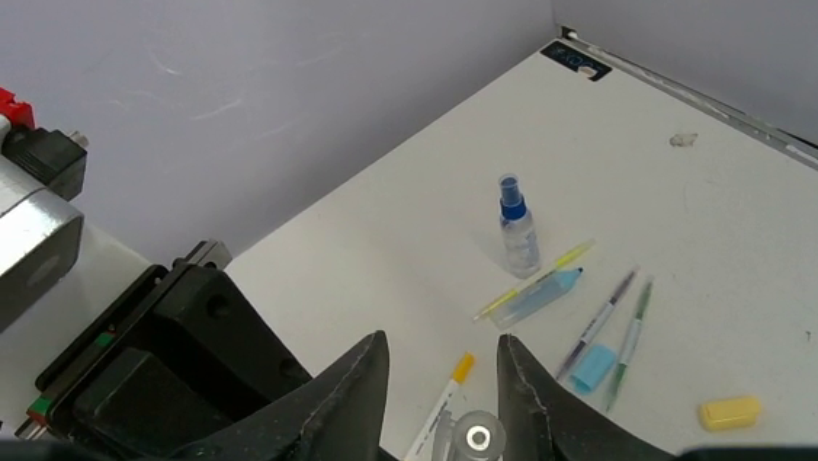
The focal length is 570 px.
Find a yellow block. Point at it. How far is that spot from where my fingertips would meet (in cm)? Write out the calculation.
Where the fingertips would meet: at (441, 348), depth ~ 14.9 cm
Yellow block: at (734, 413), depth ~ 45.7 cm
Ahead = object depth - fingertip depth = 45.7 - 14.9 = 30.8 cm
Right of the fingertips ~ 22.4 cm
Down from the fingertips ~ 8.8 cm
Distance = sqrt(ahead**2 + right**2 + down**2) = sqrt(30.8**2 + 22.4**2 + 8.8**2) = 39.1 cm
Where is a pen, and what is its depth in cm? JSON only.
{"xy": [605, 311], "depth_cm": 54.5}
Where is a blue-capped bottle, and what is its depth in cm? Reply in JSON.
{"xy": [517, 229], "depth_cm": 52.9}
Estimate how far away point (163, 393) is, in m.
0.160
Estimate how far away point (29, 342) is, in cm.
15.8
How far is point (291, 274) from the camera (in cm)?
66.4
